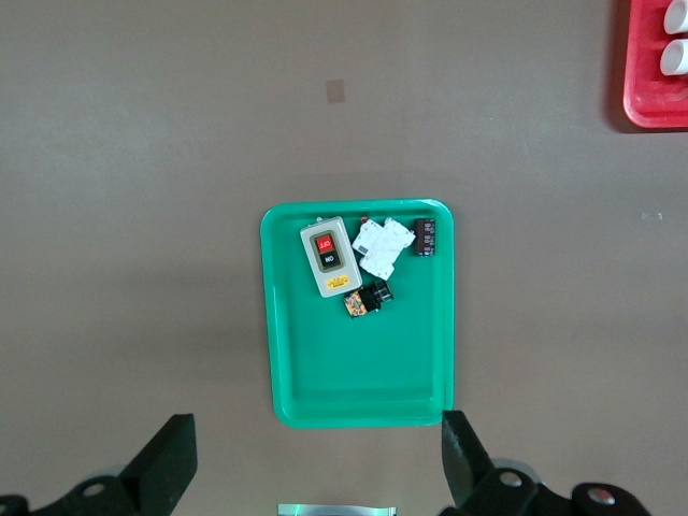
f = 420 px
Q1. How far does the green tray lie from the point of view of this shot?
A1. 0.632 m.

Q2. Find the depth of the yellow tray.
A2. I can't answer that: there isn't a yellow tray in the photo.

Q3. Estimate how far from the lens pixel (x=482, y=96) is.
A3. Around 0.559 m.

